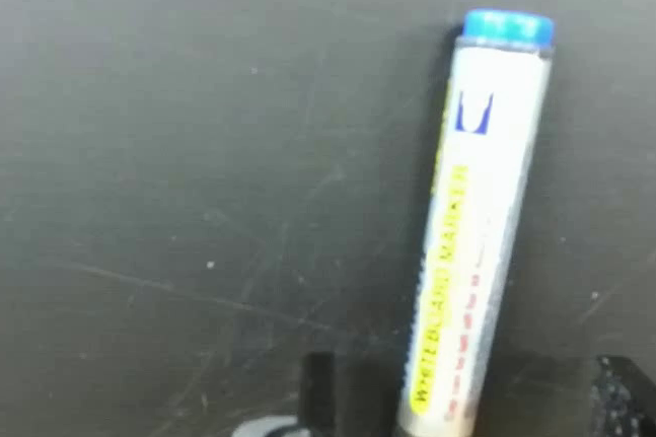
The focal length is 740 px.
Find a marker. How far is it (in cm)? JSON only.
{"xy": [476, 239], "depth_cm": 14.4}
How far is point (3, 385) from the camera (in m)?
0.181
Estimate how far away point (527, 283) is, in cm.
17.4
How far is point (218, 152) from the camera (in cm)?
16.2
